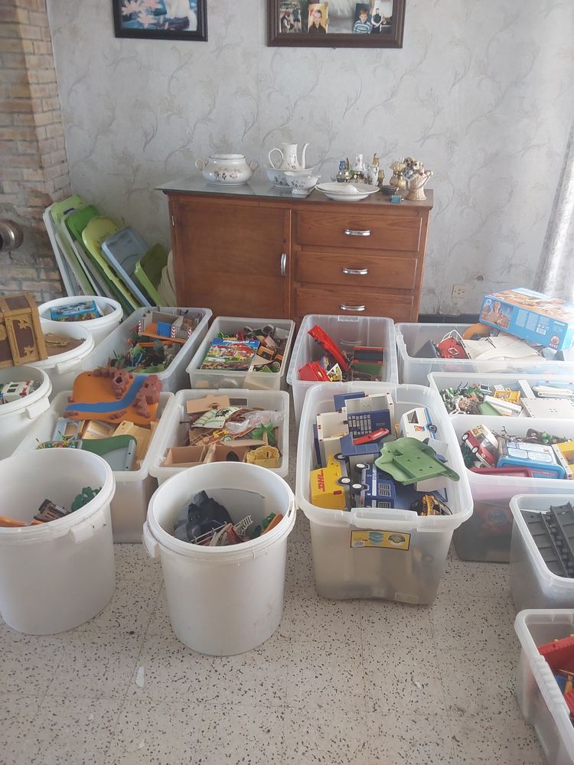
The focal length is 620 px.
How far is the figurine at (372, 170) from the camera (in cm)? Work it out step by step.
Opposite edges: (374, 154), (377, 186)
Physical span ≈ 16.9 cm
Span in the image = √((377 - 374)² + (186 - 154)²) = 32 px
Distance = focal length · physical span / span in the image = 620 · 16.9 / 32 = 327.4 cm
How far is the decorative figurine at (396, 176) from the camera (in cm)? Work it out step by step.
Opposite edges: (398, 161), (397, 190)
Physical span ≈ 15.1 cm
Span in the image = √((398 - 397)² + (190 - 161)²) = 29 px
Distance = focal length · physical span / span in the image = 620 · 15.1 / 29 = 322.8 cm
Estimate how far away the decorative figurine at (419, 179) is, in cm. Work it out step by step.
Opposite edges: (415, 159), (415, 200)
Physical span ≈ 20.0 cm
Span in the image = 200 - 159 = 41 px
Distance = focal length · physical span / span in the image = 620 · 20.0 / 41 = 302.4 cm
